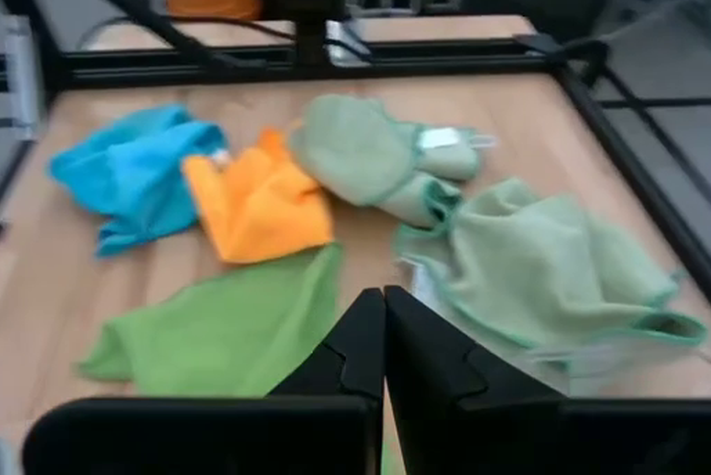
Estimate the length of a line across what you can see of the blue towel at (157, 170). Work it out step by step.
Physical size ~ 16.9 cm
Edge pixels: (89, 210), (222, 133)
Size in the image = sqrt((222 - 89)**2 + (210 - 133)**2) = 154 px
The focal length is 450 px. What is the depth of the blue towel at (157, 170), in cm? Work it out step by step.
Depth = focal length * physical size / size in the image = 450 * 16.9 / 154 = 49.4 cm
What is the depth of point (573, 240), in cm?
40.7
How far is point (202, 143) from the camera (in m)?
0.518
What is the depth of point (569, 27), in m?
1.741
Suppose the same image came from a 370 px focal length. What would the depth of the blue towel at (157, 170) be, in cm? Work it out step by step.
Depth = focal length * physical size / size in the image = 370 * 16.9 / 154 = 40.6 cm
